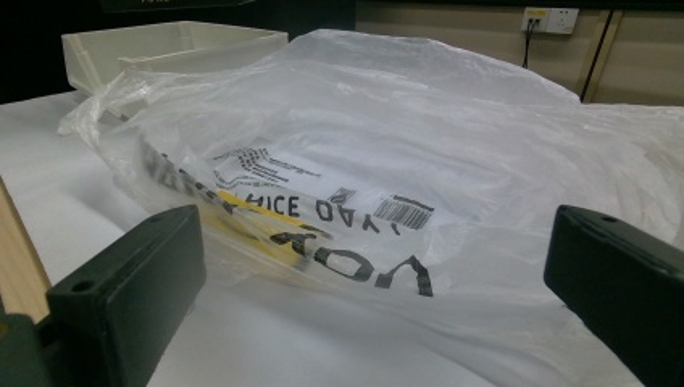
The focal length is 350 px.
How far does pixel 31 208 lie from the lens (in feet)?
0.872

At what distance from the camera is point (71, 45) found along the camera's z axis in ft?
1.584

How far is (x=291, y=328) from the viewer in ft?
0.548

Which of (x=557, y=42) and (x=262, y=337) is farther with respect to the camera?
(x=557, y=42)

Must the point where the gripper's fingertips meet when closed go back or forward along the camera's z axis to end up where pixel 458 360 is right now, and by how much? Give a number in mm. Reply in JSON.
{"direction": "forward", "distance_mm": 37}

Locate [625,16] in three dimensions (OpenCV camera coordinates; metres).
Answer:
(0.944, -0.587, 1.160)

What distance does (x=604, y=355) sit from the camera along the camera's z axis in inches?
5.80

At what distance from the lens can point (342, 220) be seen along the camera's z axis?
211 millimetres

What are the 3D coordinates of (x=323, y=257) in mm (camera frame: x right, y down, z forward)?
(-8, 28, 152)

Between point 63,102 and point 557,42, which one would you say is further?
point 557,42

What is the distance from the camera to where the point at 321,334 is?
163 millimetres

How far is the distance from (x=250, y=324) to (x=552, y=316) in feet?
0.473

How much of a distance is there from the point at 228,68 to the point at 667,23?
1421mm

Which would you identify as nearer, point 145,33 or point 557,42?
point 145,33

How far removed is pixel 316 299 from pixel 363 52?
21.7 cm

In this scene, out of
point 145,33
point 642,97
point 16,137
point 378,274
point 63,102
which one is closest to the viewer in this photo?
point 378,274

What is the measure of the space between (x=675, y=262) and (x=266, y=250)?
0.510 ft

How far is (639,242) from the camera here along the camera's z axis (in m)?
0.069

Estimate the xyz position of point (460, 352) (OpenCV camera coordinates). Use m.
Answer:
(0.052, 0.070, 0.153)

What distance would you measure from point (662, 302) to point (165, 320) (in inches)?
3.71

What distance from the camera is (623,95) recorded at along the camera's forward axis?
4.163 ft

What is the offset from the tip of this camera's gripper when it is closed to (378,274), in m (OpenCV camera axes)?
(0.007, 0.028, 0.034)

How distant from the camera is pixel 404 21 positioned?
1.613 metres

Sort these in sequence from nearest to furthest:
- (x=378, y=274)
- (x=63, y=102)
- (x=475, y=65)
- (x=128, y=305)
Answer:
1. (x=128, y=305)
2. (x=378, y=274)
3. (x=475, y=65)
4. (x=63, y=102)

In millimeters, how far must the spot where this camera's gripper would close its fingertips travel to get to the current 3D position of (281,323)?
89

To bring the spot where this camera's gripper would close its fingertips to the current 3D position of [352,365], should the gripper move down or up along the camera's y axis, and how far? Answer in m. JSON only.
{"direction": "down", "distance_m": 0.068}

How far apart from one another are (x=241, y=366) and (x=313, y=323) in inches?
1.46
